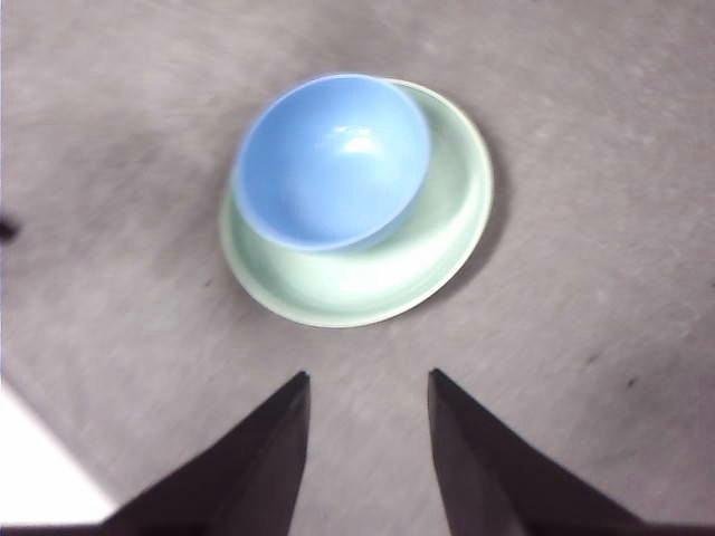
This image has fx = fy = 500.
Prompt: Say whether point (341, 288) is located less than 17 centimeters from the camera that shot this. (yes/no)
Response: No.

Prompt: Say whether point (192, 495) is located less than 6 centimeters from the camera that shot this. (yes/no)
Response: No.

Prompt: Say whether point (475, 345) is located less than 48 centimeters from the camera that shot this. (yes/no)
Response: Yes.

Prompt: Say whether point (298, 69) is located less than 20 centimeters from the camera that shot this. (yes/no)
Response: No.

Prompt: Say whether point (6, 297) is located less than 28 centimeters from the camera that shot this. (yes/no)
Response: No.

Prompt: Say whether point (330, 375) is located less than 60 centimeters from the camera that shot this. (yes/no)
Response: Yes.

